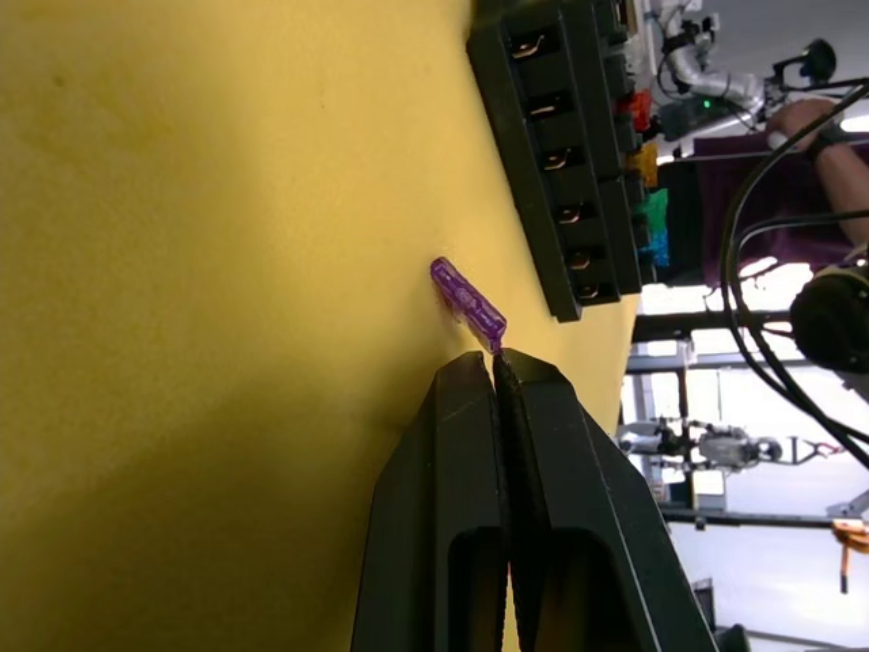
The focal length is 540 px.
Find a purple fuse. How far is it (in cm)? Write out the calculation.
Location: (467, 302)
Edges: (431, 264), (501, 339)
Size in the image = √((501 − 431)² + (339 − 264)²) = 103 px
Real size ≈ 2.0 cm
Depth = focal length × real size / size in the image = 540 × 2.0 / 103 = 10.5 cm
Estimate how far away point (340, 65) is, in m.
0.08
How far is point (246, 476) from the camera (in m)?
0.06
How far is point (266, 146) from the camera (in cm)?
6.8
